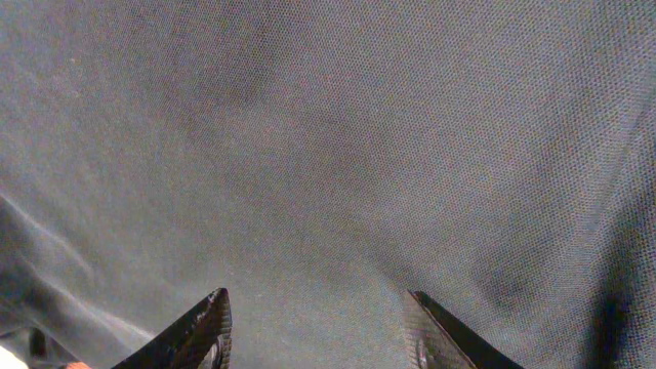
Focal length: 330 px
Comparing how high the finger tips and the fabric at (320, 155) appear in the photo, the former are lower.
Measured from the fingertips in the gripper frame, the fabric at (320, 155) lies 0.002 m left, 0.029 m up and 0.047 m forward.
